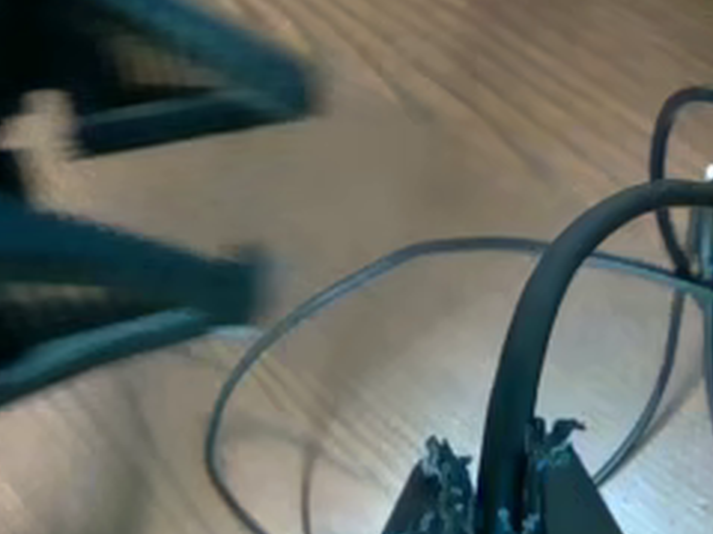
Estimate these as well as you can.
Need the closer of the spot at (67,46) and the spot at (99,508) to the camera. The spot at (67,46).
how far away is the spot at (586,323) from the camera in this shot About 471mm.
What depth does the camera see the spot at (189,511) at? About 576mm.
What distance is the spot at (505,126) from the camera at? About 509mm.
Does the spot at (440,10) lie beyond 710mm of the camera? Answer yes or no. No.
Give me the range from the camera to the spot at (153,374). About 604mm.
